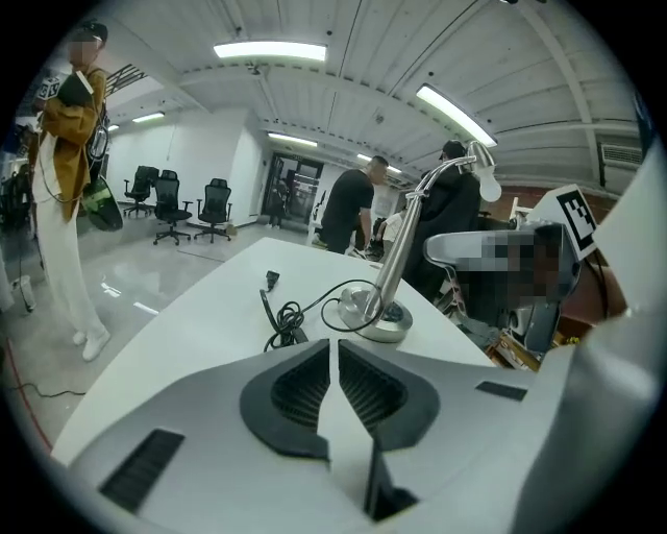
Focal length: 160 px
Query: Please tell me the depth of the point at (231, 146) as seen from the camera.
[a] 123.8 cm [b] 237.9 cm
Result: [b] 237.9 cm
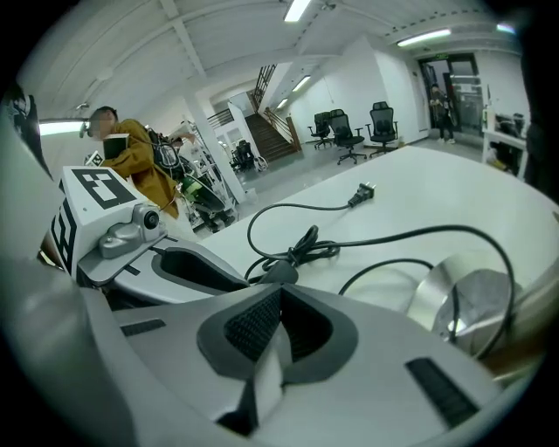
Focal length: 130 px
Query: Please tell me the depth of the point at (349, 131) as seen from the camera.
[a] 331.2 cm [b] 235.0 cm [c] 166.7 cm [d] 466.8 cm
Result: [b] 235.0 cm
